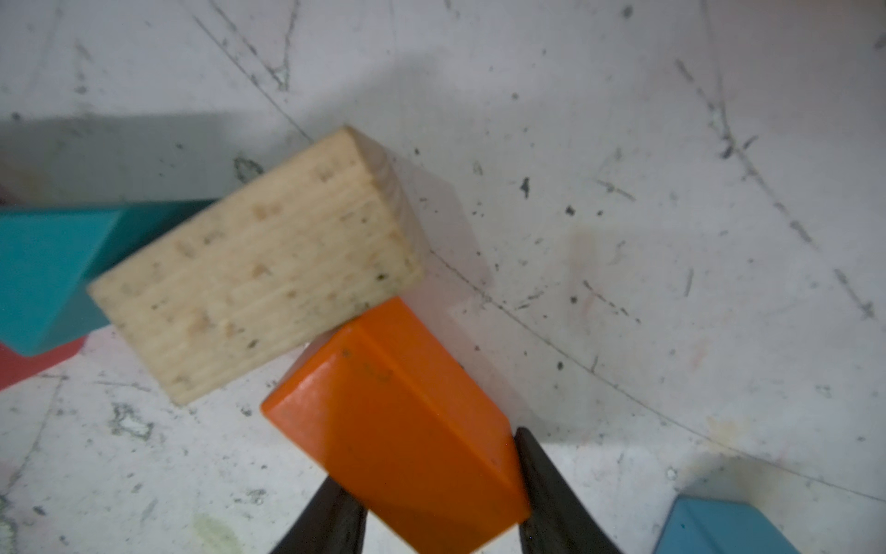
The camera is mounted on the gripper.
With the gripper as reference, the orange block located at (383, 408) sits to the left.
